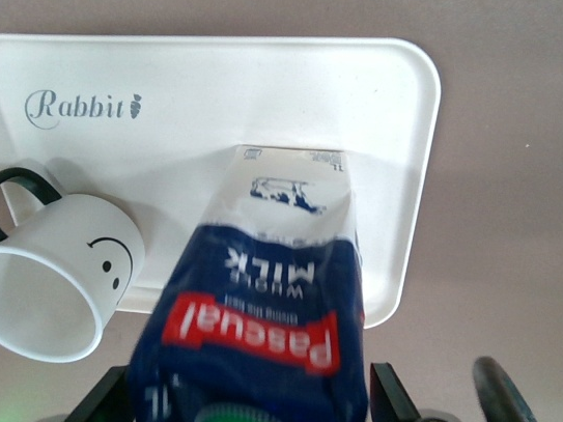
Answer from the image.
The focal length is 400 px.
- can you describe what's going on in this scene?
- a blue and white milk carton is held close to the camera, over a white tray on a plain brownish surface. a white mug with a dark handle and a simple smiley face is tipped on its side at the left. the tray has rabbit printed near its top left corner.
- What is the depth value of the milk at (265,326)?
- 0.128 metres
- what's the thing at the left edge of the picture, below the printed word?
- a white mug with a smiley face
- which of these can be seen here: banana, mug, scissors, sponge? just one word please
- mug
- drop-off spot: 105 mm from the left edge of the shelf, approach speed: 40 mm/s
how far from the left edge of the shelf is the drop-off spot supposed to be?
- the drop-off spot is set at 105 mm from the left edge of the shelf.
